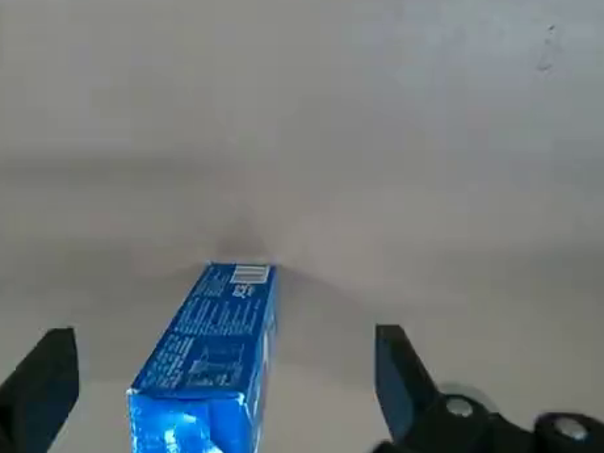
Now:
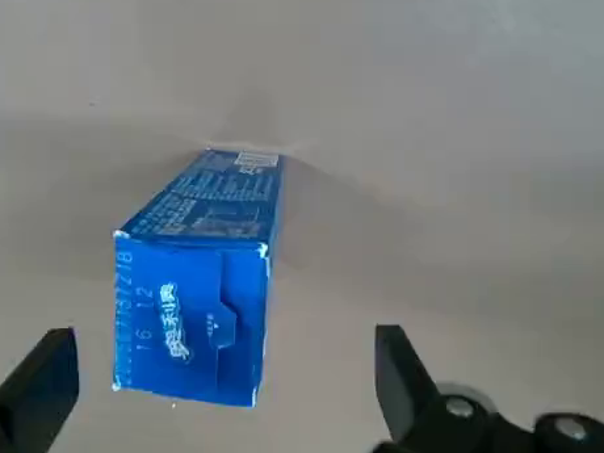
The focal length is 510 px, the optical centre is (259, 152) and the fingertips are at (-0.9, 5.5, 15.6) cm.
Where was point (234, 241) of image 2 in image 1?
[219, 390]
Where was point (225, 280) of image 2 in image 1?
[213, 425]
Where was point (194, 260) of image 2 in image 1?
[189, 411]
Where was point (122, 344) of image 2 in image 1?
out of view
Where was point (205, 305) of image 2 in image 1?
[199, 444]
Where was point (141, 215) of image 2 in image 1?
[148, 365]
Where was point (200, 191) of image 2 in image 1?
[198, 325]
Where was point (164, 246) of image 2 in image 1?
[165, 400]
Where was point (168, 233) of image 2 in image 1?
[169, 384]
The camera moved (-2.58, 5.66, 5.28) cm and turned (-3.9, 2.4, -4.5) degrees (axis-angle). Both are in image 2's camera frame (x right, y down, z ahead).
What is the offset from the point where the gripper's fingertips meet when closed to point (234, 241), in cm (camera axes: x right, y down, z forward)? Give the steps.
In image 1: (219, 390)
Lens distortion: small
With the camera's turn undone = (219, 390) rotated by (3.9, -2.4, 4.5) degrees = (182, 345)
Shift in y = 345 - 241 = 104 px
Pixels from centre = 345 - 152 = 193 px
Depth = (focal length · move down - pixels from centre · move ahead) / shift = (510 · 5.66 - 193 · 5.28) / 104 = (2886.6 - 1019.04) / 104 = 1867.56 / 104 = 18.0 cm
Right of the camera = (x - centre x) · depth / focal length = (234 - 259) · 18.0 / 510 = -0.9 cm
Down from the camera = (y - centre y) · depth / focal length = (241 - 152) · 18.0 / 510 = 3.1 cm
From the fingertips = (right, down, depth) - fingertips = (-0.9, 3.1, 18.0) - (-0.9, 5.5, 15.6) = (0.0, -2.4, 2.4) cm
If I closed now, would that point be between the fingertips? no
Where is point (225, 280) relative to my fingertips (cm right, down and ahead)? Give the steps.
In image 1: (213, 425)
Lens distortion: small
With the camera's turn undone = (213, 425) rotated by (3.9, -2.4, 4.5) degrees = (174, 378)
Shift in y = 378 - 280 = 98 px
Pixels from centre = 378 - 152 = 226 px
Depth = (focal length · move down - pixels from centre · move ahead) / shift = (510 · 5.66 - 226 · 5.28) / 98 = (2886.6 - 1193.28) / 98 = 1693.32 / 98 = 17.3 cm
Right of the camera = (x - centre x) · depth / focal length = (225 - 259) · 17.3 / 510 = -1.2 cm
Down from the camera = (y - centre y) · depth / focal length = (280 - 152) · 17.3 / 510 = 4.3 cm
From the fingertips = (right, down, depth) - fingertips = (-1.2, 4.3, 17.3) - (-0.9, 5.5, 15.6) = (-0.3, -1.2, 1.7) cm
If I closed now, would that point be between the fingertips? no
